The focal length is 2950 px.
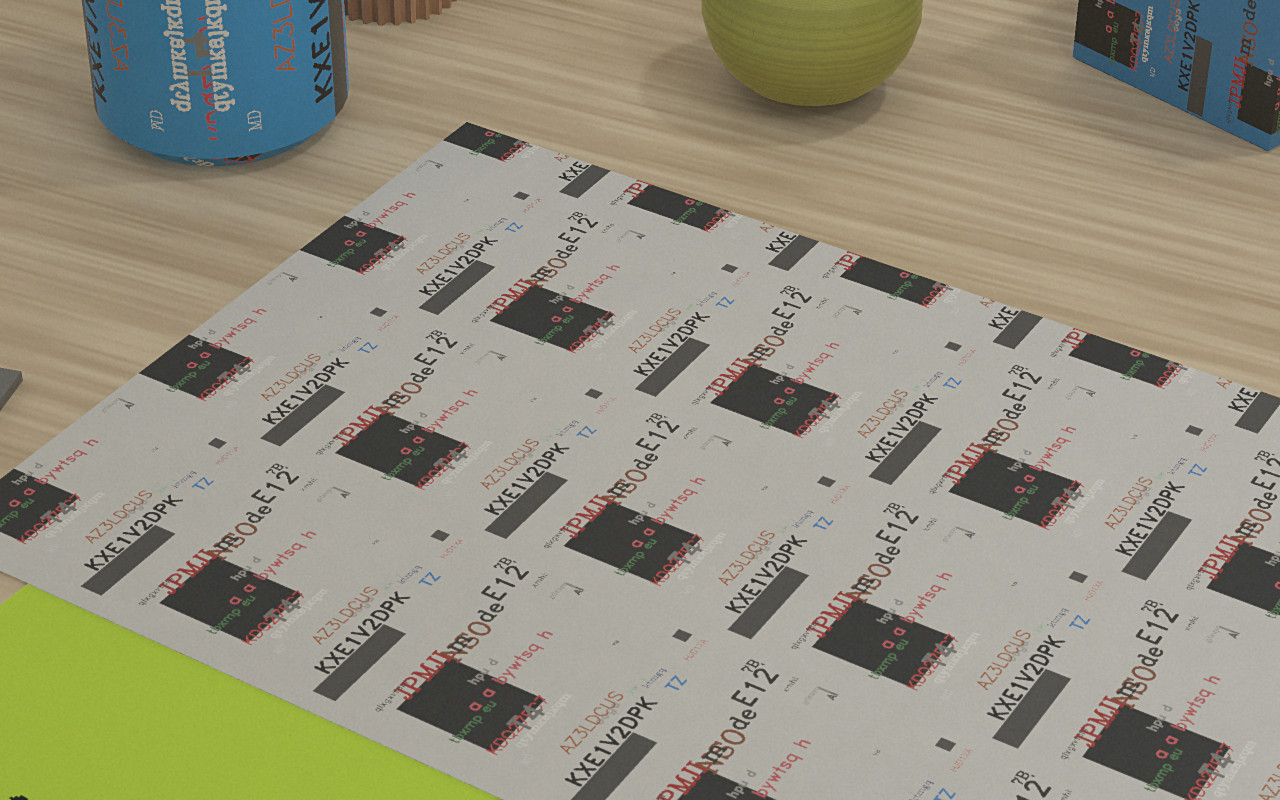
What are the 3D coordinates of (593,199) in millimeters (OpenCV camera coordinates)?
(-12, -52, 765)

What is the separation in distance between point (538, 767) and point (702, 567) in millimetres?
72

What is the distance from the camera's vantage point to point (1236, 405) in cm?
69.4

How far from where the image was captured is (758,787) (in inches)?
23.24

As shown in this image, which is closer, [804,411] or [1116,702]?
[1116,702]

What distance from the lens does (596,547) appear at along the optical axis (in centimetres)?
65.1

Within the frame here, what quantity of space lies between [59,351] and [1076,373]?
0.802ft

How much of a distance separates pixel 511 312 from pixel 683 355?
0.05 m

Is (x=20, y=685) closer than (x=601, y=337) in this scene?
Yes

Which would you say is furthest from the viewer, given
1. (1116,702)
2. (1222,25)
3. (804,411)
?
(1222,25)

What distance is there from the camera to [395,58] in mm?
825

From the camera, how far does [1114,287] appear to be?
735mm

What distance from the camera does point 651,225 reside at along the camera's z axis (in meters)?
0.76

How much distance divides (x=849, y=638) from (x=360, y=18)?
295mm

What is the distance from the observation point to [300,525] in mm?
657

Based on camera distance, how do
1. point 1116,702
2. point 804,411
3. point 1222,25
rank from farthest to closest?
point 1222,25, point 804,411, point 1116,702

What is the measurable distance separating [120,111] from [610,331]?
15.2cm

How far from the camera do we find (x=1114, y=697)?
612mm

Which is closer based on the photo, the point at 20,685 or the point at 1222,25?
the point at 20,685

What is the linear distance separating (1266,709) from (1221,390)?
0.367 feet

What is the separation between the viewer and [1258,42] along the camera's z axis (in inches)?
30.43

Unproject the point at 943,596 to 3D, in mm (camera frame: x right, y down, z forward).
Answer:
(66, 43, 638)

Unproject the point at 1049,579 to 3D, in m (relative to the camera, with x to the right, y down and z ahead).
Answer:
(0.089, 0.039, 0.643)
